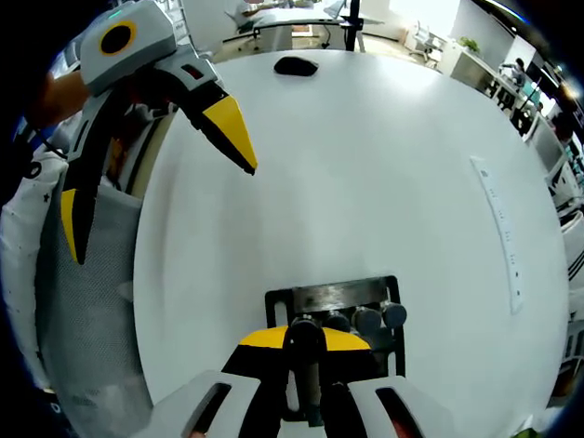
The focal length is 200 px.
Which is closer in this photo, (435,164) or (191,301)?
(191,301)

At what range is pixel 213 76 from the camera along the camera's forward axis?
0.095 meters

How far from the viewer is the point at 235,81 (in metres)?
0.355

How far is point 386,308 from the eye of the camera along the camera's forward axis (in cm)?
12.0

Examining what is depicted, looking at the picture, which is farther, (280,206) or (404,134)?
(404,134)

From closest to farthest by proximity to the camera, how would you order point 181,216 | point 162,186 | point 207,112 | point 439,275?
point 207,112
point 439,275
point 181,216
point 162,186

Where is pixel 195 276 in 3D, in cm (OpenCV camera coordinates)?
(-10.9, 6.3, 19.7)

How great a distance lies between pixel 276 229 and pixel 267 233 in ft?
0.037

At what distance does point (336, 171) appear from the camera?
9.36 inches

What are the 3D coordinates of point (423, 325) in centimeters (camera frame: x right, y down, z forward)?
(14.5, 11.5, 15.9)

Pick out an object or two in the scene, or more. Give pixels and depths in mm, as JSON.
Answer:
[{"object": "dark round rubber stopper", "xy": [303, 334], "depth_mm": 109}]

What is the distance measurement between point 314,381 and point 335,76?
0.509 meters

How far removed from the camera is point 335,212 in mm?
216

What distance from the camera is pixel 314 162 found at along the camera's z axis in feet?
0.804

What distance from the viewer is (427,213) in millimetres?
210

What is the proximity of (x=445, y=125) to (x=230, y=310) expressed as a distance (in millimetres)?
492

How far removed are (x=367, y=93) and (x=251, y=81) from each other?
24.2 cm

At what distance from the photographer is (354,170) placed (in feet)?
0.780
